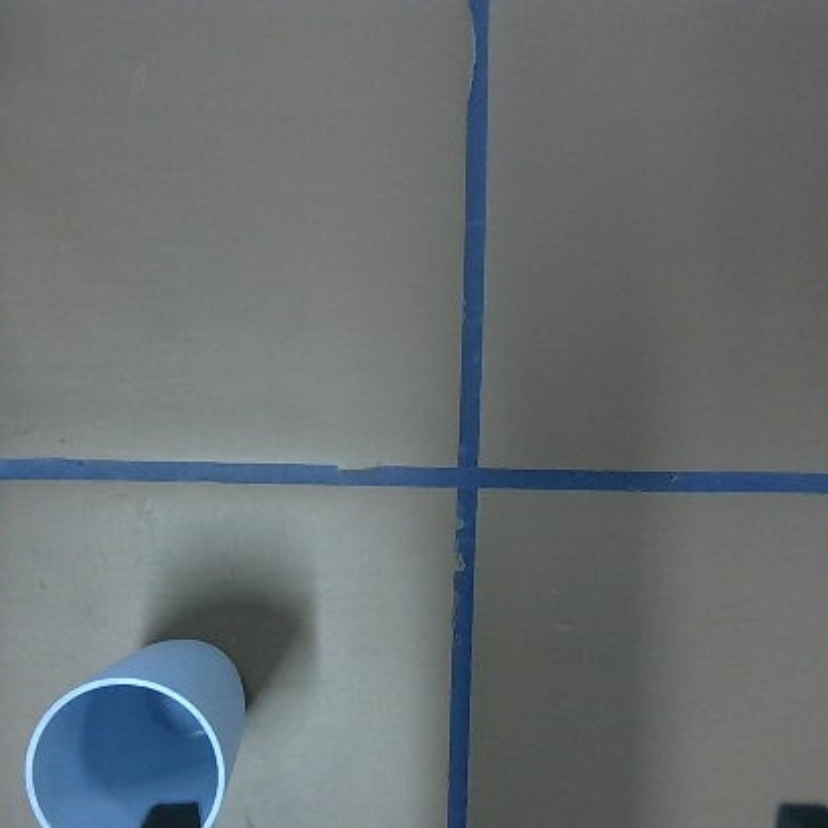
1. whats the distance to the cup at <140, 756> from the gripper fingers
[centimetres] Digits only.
33.1
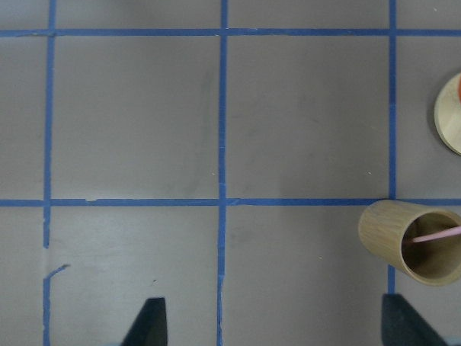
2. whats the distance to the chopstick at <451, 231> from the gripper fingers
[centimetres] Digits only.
30.5
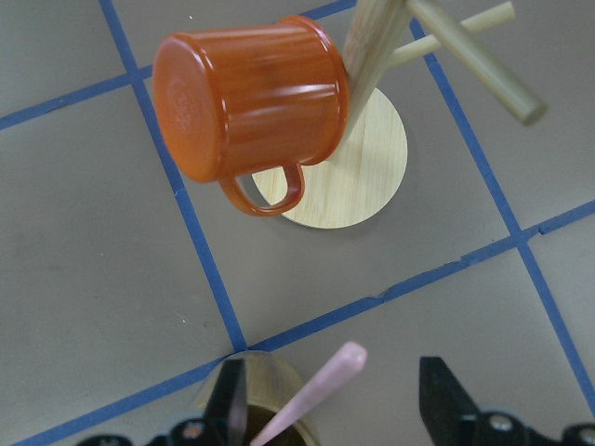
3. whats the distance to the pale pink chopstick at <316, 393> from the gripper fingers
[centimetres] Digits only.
1.3
